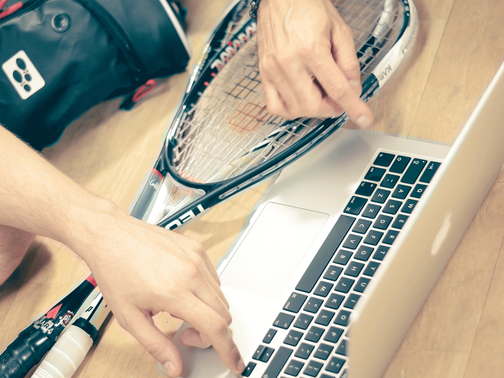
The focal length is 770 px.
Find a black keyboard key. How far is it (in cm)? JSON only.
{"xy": [325, 253], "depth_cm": 73.5}
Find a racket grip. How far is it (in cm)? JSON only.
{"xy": [20, 355], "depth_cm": 77.9}
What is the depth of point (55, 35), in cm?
94.3
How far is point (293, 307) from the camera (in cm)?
71.7
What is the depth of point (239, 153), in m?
0.856
